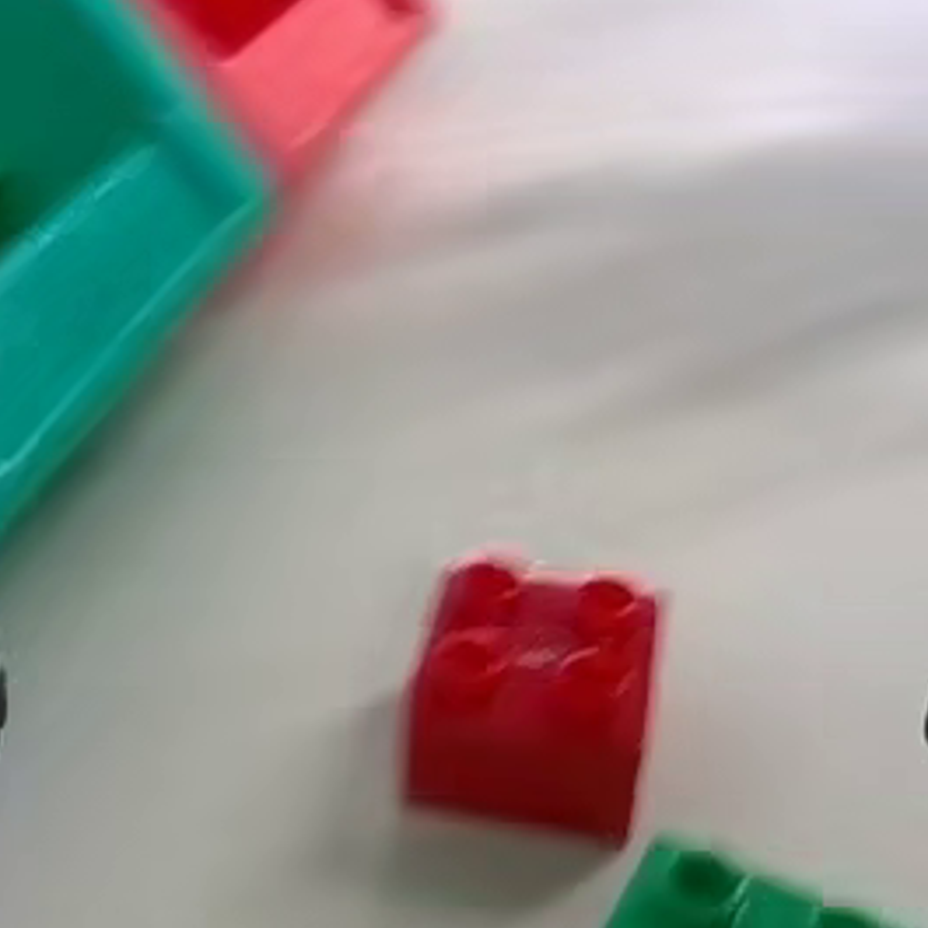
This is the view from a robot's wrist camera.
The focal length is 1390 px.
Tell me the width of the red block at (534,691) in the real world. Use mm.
31 millimetres
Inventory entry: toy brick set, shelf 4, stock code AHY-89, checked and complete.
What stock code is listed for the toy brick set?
AHY-89
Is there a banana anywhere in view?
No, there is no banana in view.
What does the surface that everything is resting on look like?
A smooth, whitish surface
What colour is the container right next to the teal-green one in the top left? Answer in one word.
Red
